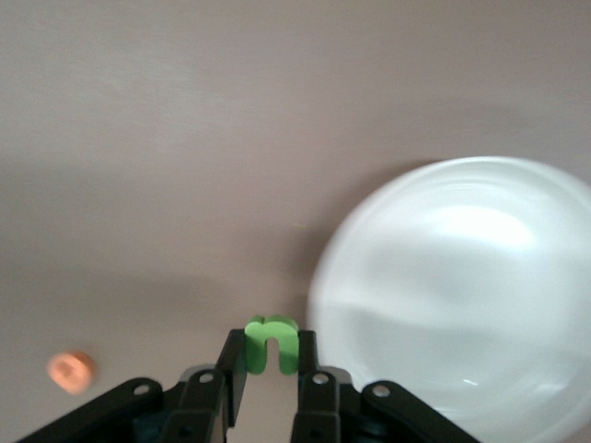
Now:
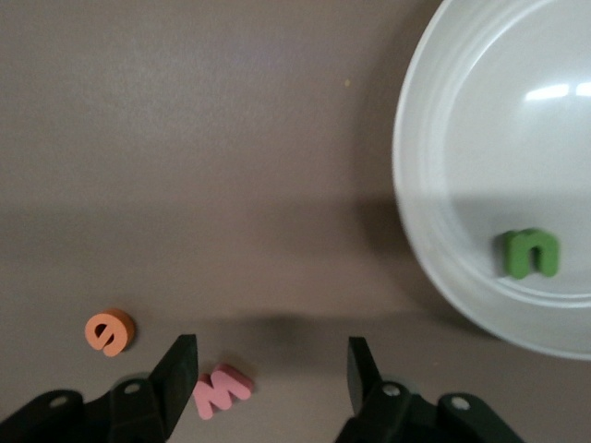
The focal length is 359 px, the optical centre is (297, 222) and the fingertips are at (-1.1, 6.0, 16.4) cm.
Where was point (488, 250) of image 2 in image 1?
[368, 366]
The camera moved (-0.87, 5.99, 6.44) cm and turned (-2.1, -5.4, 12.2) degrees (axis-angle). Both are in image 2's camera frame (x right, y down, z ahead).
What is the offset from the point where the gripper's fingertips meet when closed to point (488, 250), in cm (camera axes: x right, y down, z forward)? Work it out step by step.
In image 1: (368, 366)
Lens distortion: small
With the camera's turn undone = (368, 366) rotated by (2.1, 5.4, -12.2) degrees = (431, 333)
Parallax in y = 333 - 250 = 83 px
Pixels from centre = 333 - 222 = 111 px
Depth = (focal length · move down - pixels from centre · move ahead) / parallax = (359 · 5.99 - 111 · 6.44) / 83 = (2150.41 - 714.84) / 83 = 1435.57 / 83 = 17.3 cm
Right of the camera = (x - centre x) · depth / focal length = (488 - 297) · 17.3 / 359 = 9.2 cm
Down from the camera = (y - centre y) · depth / focal length = (250 - 222) · 17.3 / 359 = 1.3 cm
From the fingertips = (right, down, depth) - fingertips = (9.2, 1.3, 17.3) - (-1.1, 6.0, 16.4) = (10.3, -4.7, 0.9) cm
Is that point where the fingertips would close? no
